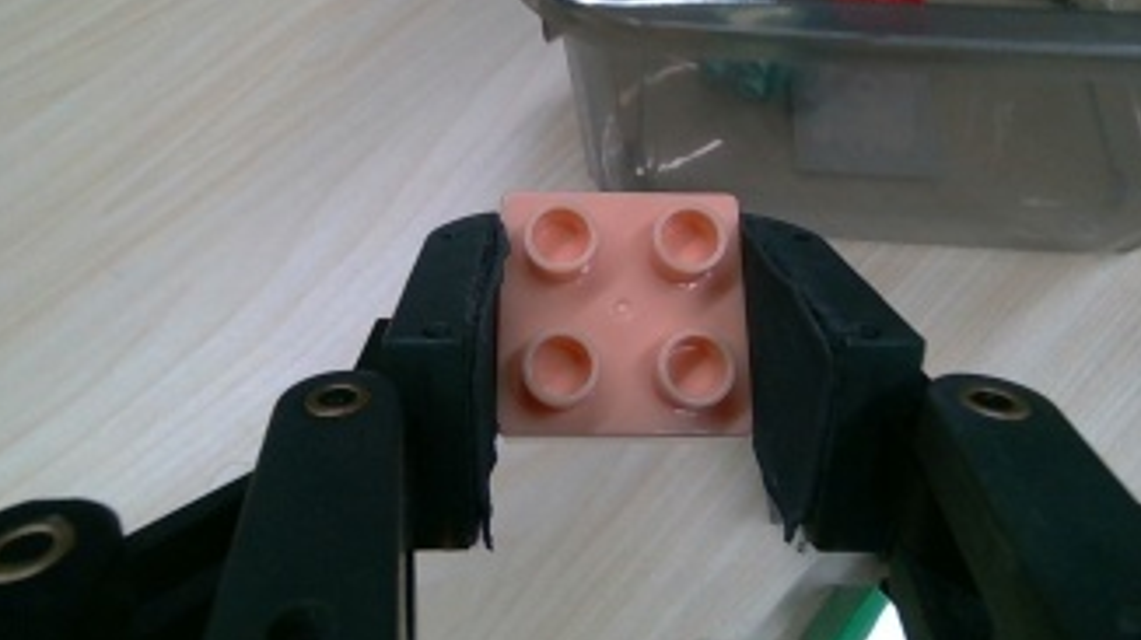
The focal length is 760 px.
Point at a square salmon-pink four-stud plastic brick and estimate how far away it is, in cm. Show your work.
Pixel: (621, 337)
Edges: (624, 194), (624, 435)
Apparent size = 435 - 194 = 241 px
True size ≈ 3.6 cm
Distance from the camera = focal length × true size / apparent size = 760 × 3.6 / 241 = 11.4 cm
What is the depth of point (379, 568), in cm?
5.3
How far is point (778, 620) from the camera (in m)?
0.216
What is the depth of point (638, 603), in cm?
21.9
